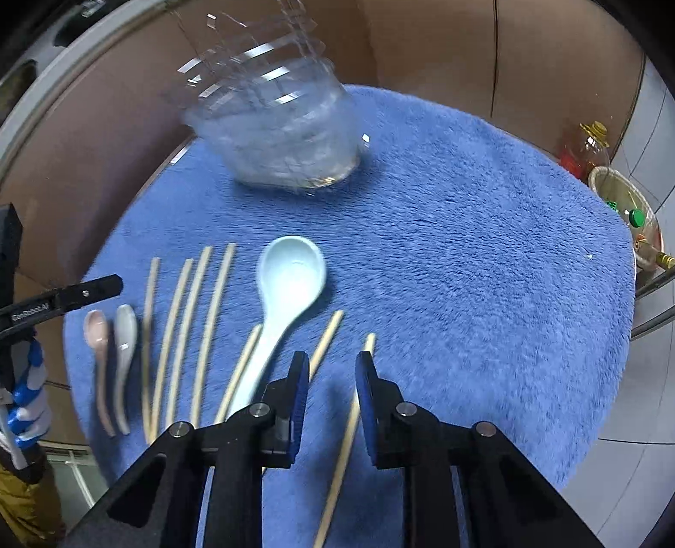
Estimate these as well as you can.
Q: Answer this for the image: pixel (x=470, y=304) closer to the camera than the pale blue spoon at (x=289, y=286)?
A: yes
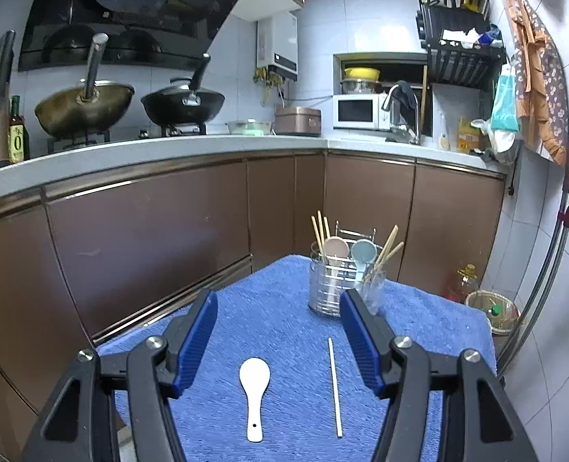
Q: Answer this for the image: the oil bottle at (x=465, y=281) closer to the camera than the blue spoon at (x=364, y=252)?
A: no
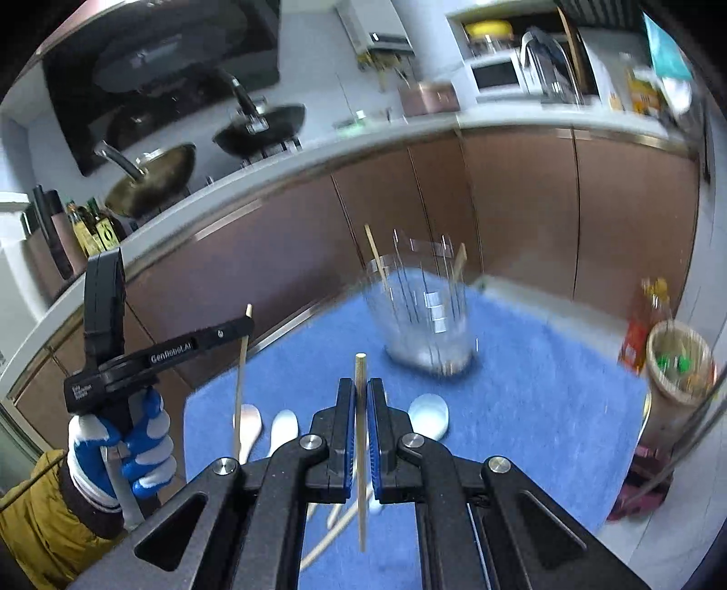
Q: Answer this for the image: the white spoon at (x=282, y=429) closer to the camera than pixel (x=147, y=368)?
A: no
